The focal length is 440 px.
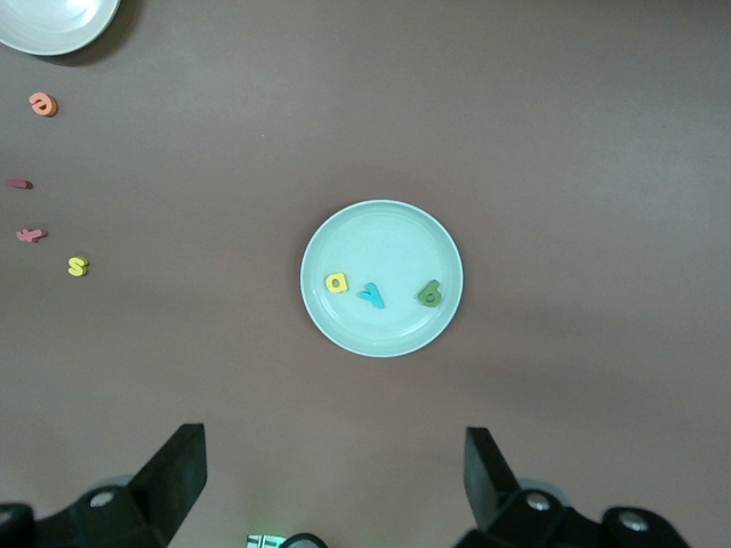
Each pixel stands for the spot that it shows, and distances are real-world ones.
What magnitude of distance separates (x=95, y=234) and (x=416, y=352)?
0.445 m

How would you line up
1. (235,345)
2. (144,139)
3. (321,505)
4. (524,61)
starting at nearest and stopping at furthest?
(524,61) < (144,139) < (235,345) < (321,505)

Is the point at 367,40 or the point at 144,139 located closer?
the point at 367,40

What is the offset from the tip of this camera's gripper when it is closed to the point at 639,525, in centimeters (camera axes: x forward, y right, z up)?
(-7.1, 6.8, 0.7)

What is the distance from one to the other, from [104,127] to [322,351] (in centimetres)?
38.9

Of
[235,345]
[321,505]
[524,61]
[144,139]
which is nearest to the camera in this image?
[524,61]

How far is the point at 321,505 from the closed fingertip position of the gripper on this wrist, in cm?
55.8

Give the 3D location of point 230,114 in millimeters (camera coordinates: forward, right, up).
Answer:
(528, -166, 193)

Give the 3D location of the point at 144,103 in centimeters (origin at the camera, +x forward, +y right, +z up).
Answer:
(52.9, -27.0, 20.8)

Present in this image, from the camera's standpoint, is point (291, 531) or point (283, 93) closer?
point (283, 93)

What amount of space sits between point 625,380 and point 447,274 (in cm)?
28.3

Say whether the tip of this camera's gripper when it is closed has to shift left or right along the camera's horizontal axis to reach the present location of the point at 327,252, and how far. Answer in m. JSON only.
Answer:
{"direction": "left", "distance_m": 0.040}

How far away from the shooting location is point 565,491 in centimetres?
62.1

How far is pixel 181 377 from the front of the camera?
1.995 ft

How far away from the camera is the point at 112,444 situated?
2.089 feet

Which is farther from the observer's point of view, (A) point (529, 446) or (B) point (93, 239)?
(A) point (529, 446)

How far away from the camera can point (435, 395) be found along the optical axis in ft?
1.960

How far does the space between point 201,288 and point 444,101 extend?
0.384 meters

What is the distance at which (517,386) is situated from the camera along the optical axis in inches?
23.19

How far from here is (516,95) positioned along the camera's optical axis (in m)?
0.510

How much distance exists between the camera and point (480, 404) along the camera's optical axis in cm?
59.7

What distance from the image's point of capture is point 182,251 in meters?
0.568

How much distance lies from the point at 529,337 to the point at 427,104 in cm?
31.9

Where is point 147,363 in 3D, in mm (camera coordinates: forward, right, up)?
(606, -304, -121)

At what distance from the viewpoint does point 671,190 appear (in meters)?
0.526

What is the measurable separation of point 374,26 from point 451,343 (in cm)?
39.4

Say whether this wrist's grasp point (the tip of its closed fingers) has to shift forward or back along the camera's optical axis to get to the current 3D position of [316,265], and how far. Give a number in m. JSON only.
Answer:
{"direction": "forward", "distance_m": 0.390}
